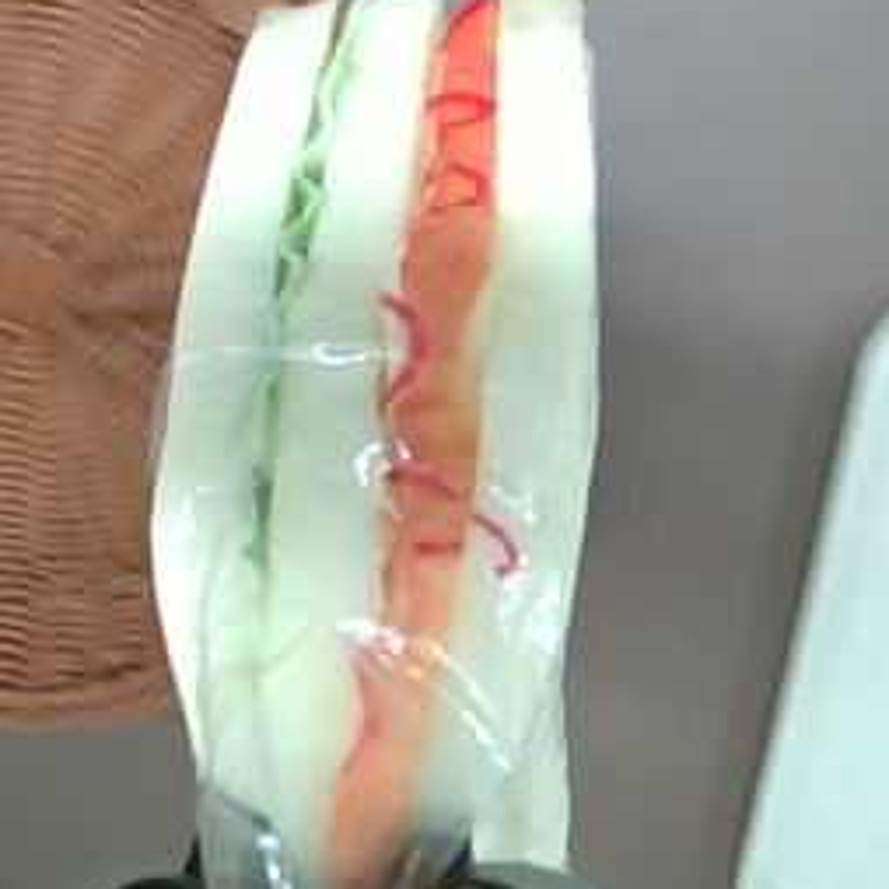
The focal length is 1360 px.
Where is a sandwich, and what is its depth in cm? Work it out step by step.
Location: (376, 558)
Edge pixels: (155, 577), (575, 577)
Apparent span = 575 - 155 = 420 px
True span ≈ 4.5 cm
Distance from the camera = focal length * true span / apparent span = 1360 * 4.5 / 420 = 14.6 cm
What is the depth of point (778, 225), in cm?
47.2
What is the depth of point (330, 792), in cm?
13.1
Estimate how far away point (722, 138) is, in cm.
46.7
